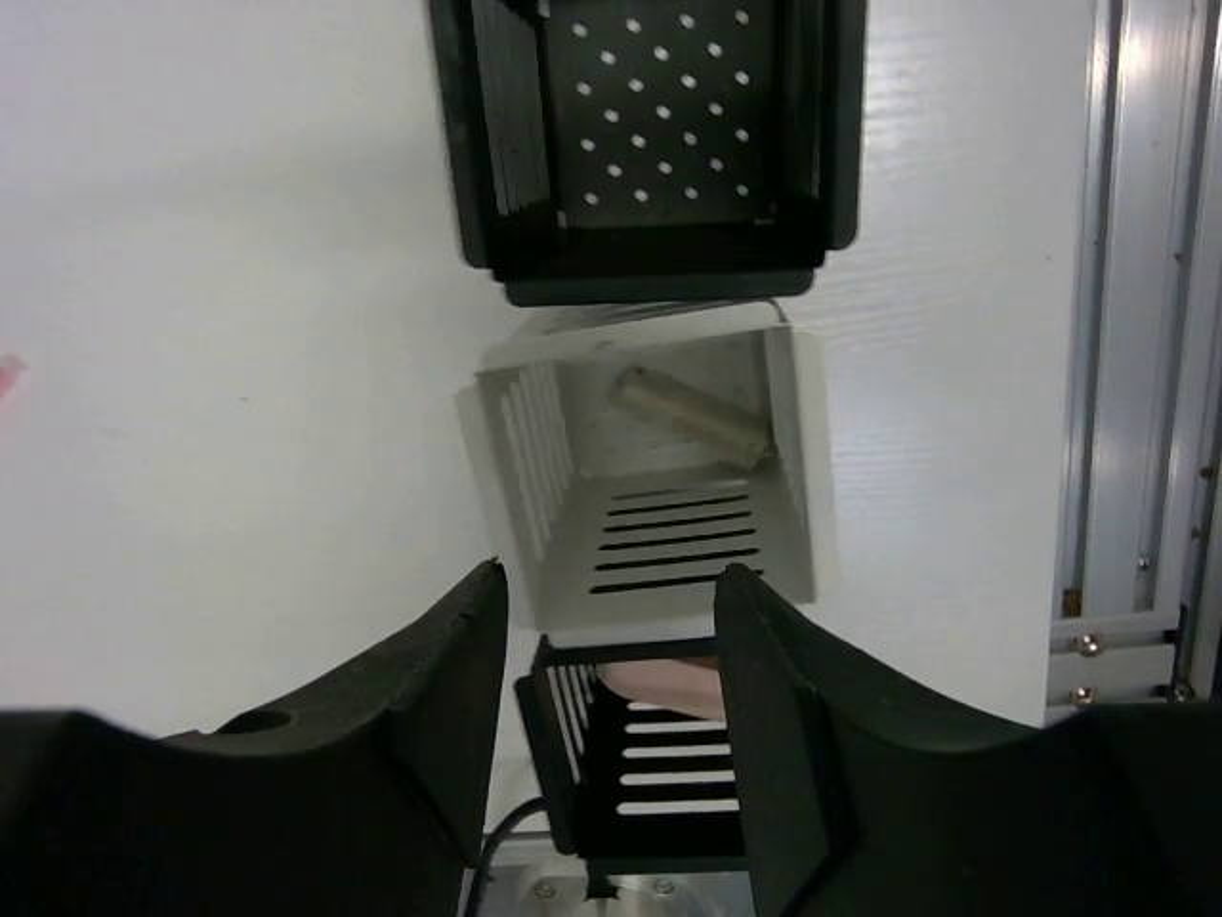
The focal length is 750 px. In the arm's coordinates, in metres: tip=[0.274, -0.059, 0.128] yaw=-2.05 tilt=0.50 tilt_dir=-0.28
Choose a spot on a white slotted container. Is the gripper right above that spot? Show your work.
White slotted container: at (617, 516)
Spot straight below the gripper: (652, 395)
Gap right in the picture: about -0.010 m
Gap up in the picture: about -0.035 m
Picture right, in the arm's axes = (cos(yaw), sin(yaw)) = (cos(-2.05), sin(-2.05)) = (-0.461, -0.887)
Picture up, in the arm's axes = (-sin(yaw), cos(yaw)) = (0.887, -0.461)
Move = gap right * picture right + gap up * picture up = -0.010 * (-0.461, -0.887) + (-0.035) * (0.887, -0.461) = (-0.026, 0.025) m
New position = tip + move = (0.274, -0.059) + (-0.026, 0.025) = (0.248, -0.034) m
Distance to move = sqrt((-0.026)^2 + 0.025^2) = 0.036 m
Lined up (within 0.02 m)? 0.036 >= 0.02, so no
